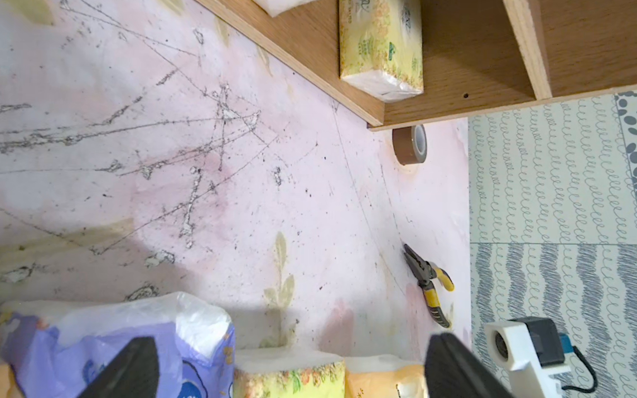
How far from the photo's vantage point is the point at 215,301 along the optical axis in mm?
237

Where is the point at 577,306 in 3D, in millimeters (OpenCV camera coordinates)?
(446, 168, 716)

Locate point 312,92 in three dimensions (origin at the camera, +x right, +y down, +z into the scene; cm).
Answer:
(-0.7, -9.2, 33.4)

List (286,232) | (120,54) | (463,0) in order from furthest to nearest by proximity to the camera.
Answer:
1. (463,0)
2. (286,232)
3. (120,54)

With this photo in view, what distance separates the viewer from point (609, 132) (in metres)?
0.764

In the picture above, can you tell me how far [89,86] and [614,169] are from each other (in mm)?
875

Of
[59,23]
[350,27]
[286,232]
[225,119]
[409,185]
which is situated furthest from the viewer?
[409,185]

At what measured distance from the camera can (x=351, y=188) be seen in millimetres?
385

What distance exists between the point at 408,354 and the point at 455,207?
0.990 feet

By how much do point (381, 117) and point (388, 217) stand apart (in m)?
0.113

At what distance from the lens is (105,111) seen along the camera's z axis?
0.587 feet

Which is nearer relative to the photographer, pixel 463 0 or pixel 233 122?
pixel 233 122

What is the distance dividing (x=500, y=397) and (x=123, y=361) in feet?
0.255

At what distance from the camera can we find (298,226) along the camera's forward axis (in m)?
0.309

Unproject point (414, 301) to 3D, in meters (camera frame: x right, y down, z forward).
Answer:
(0.119, 0.118, 0.507)

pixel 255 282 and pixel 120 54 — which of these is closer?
pixel 120 54

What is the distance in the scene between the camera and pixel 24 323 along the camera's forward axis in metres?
0.124

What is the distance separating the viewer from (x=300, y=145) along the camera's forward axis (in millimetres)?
317

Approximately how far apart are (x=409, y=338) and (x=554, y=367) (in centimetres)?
17.6

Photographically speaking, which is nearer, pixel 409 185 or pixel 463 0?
pixel 463 0

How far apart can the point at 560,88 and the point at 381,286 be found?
9.69 inches

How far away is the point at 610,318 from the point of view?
0.688 metres

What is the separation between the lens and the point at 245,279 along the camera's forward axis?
0.259m
